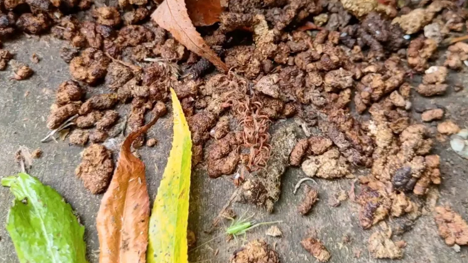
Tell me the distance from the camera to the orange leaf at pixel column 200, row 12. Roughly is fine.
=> 211 millimeters
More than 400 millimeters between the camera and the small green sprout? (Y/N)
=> N
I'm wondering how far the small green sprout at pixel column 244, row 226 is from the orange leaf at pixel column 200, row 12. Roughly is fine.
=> 81 millimeters
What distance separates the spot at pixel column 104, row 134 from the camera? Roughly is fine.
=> 195 millimeters
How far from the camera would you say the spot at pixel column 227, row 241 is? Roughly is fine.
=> 184 millimeters
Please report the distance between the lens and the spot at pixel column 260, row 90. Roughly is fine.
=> 201 millimeters
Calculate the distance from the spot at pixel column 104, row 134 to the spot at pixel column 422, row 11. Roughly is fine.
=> 131 millimeters
